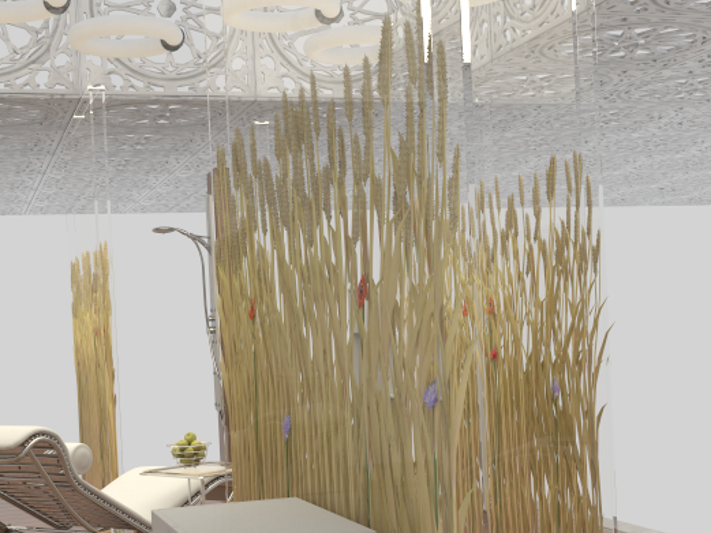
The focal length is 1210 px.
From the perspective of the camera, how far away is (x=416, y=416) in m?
2.17

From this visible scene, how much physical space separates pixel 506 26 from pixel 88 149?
10.7 ft

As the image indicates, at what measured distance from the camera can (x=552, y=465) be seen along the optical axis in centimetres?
435

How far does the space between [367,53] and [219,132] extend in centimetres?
137

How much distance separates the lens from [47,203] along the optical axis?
14.0 m

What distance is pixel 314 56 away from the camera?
271 centimetres

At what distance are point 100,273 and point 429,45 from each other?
503cm

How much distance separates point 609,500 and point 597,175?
1.11 m

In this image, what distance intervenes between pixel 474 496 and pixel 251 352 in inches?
53.5

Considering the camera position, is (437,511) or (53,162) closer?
(437,511)

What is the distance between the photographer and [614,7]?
6.57 metres

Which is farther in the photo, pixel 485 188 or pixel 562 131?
pixel 485 188

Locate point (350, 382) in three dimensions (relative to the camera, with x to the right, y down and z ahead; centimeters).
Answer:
(-1, 24, 253)

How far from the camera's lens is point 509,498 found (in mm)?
4691

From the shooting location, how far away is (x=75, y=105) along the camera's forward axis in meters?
8.44

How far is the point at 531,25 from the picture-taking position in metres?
4.45

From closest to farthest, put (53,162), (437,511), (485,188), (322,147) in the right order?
1. (437,511)
2. (322,147)
3. (485,188)
4. (53,162)

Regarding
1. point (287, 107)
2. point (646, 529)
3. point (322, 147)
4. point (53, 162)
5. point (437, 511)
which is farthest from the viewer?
point (53, 162)

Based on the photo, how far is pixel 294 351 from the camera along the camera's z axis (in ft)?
9.65

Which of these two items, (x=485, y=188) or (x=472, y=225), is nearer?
(x=472, y=225)

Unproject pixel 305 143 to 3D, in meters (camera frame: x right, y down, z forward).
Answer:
(-0.12, -0.28, 2.80)

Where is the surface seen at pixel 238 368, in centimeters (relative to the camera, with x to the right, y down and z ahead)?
(-34, 30, 353)

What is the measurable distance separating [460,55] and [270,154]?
105 centimetres
